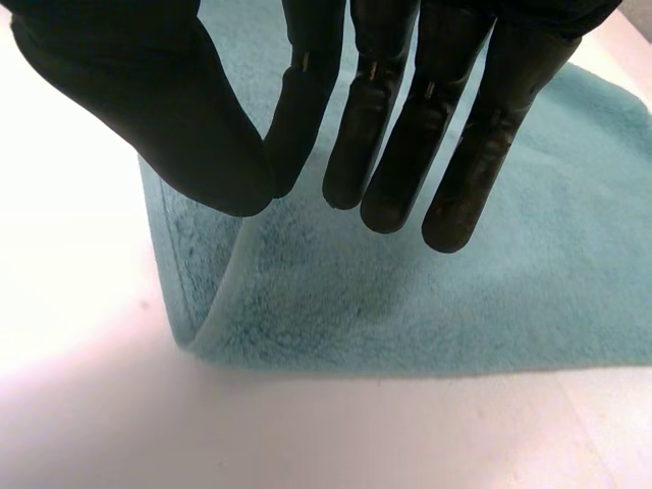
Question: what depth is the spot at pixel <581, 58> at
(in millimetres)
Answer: Relative to the camera, the spot at pixel <581, 58> sits at a depth of 482 mm.

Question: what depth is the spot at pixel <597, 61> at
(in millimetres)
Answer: Relative to the camera, the spot at pixel <597, 61> sits at a depth of 494 mm.

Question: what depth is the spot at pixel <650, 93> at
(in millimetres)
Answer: Relative to the camera, the spot at pixel <650, 93> sits at a depth of 495 mm.

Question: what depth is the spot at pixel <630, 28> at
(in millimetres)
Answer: Relative to the camera, the spot at pixel <630, 28> sits at a depth of 585 mm.

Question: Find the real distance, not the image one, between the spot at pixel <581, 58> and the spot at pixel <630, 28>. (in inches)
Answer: As the crow flies, the spot at pixel <581, 58> to the spot at pixel <630, 28> is 7.6 in.

